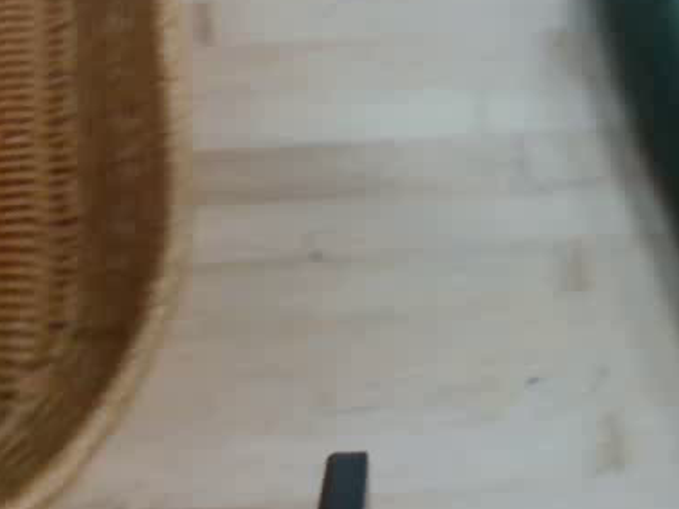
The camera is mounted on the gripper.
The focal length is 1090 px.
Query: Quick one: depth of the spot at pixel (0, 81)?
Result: 437 mm
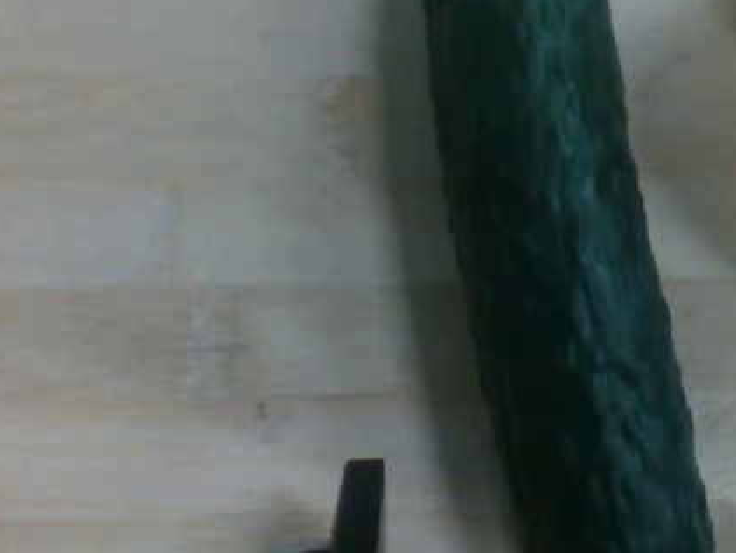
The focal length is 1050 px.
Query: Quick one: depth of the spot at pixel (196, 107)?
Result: 239 mm
